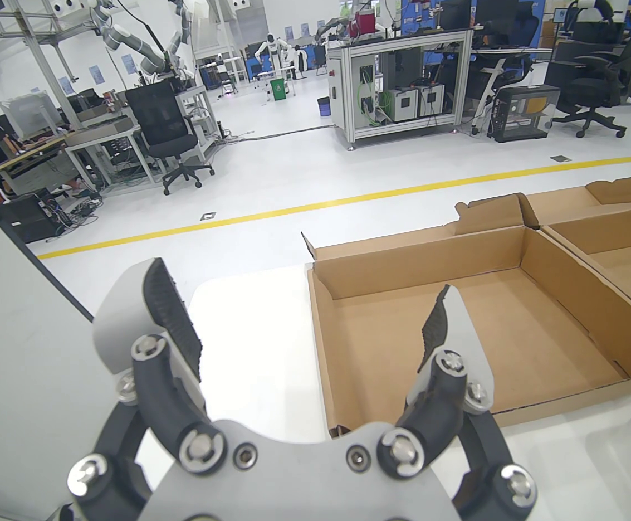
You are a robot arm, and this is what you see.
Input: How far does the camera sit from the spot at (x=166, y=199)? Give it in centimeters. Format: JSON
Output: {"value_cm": 281.6}
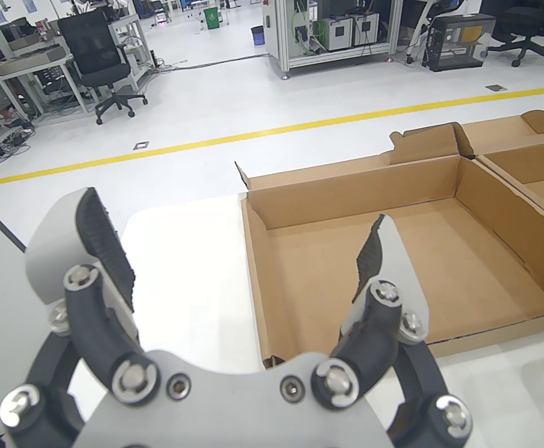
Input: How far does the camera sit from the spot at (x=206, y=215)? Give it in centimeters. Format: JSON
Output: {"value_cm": 46.0}
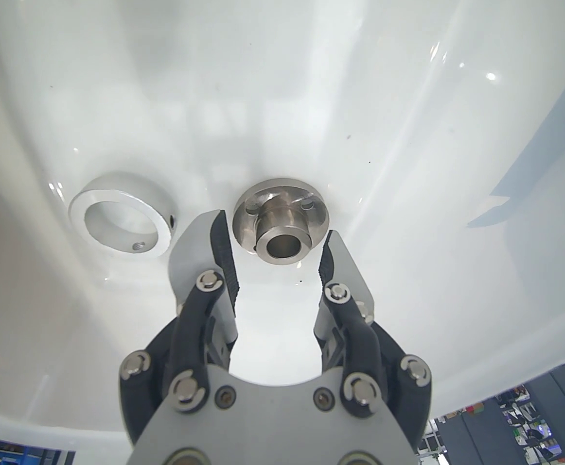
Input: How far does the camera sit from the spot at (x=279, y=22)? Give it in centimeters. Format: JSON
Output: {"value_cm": 8.2}
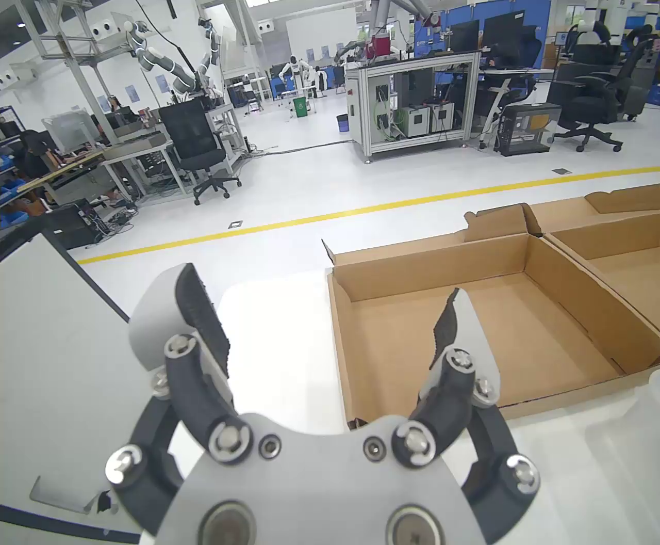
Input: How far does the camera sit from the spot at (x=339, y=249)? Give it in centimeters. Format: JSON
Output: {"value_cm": 180.9}
